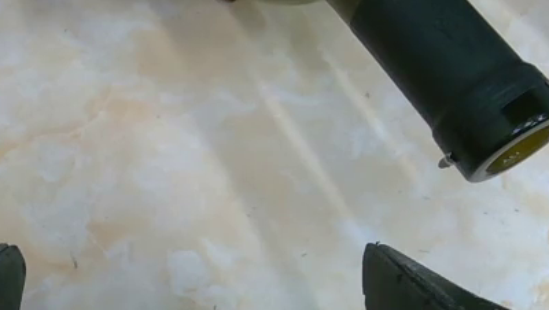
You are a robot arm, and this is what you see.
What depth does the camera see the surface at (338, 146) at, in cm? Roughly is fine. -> 24 cm
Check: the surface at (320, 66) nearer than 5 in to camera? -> no
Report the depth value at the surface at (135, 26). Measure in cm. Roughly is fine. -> 27 cm
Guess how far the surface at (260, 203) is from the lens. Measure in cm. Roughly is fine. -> 22 cm
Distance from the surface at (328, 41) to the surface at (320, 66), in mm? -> 15 mm
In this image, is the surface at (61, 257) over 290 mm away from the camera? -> no
